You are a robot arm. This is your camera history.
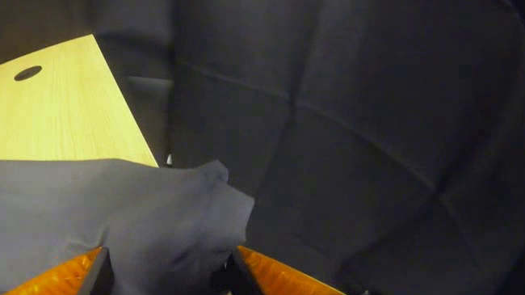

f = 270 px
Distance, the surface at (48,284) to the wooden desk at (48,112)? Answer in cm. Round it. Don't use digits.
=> twenty-six centimetres
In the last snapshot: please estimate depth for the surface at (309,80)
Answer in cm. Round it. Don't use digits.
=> forty-one centimetres
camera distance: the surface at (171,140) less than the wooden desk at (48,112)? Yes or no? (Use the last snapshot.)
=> no
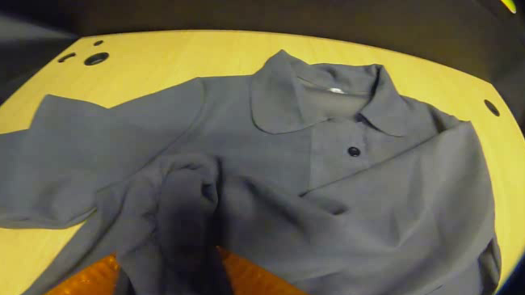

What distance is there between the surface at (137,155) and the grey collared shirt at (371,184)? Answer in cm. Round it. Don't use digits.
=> twenty-four centimetres
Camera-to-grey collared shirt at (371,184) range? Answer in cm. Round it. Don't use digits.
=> twenty-four centimetres
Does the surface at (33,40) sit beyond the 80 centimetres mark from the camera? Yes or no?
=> no
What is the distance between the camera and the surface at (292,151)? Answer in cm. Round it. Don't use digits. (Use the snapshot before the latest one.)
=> forty-nine centimetres
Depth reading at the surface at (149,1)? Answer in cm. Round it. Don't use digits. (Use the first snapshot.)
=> forty-three centimetres
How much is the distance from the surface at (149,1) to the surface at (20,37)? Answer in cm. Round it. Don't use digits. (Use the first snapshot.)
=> twenty-nine centimetres
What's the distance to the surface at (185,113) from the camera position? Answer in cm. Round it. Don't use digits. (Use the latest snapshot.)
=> thirty-one centimetres
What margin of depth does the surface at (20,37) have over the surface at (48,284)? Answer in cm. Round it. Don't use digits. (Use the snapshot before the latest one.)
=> twenty-three centimetres
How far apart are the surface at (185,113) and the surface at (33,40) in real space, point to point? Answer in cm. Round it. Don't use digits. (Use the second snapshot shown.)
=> fifty-one centimetres
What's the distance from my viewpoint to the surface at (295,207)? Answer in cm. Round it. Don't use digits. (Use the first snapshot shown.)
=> fifty-five centimetres
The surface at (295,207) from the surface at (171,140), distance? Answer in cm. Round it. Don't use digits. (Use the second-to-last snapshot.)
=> thirty-nine centimetres
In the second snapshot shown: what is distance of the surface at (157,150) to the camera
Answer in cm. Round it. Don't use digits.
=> twenty-six centimetres
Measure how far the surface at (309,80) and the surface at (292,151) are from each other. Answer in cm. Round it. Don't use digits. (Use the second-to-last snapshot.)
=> fifteen centimetres
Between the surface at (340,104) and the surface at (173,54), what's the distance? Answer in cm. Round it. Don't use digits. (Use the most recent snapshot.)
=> thirty centimetres
